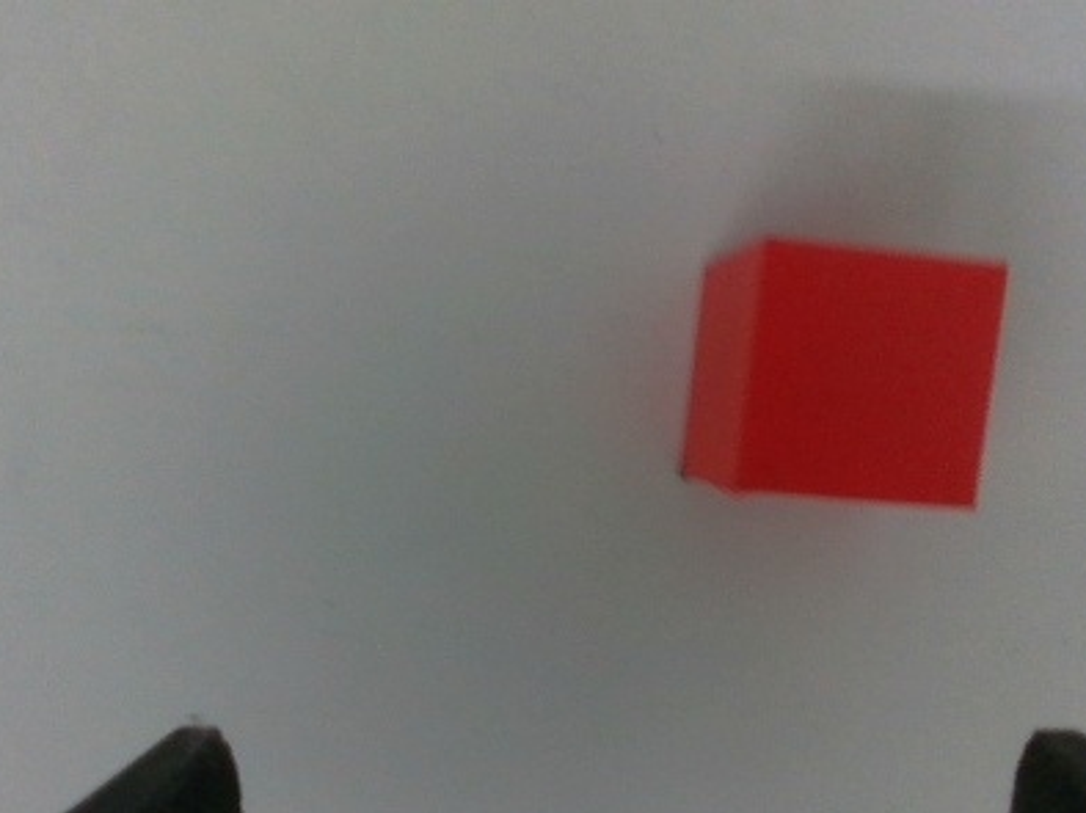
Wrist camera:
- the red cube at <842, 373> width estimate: 2.6 in.
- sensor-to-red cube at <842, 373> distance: 9.5 in.
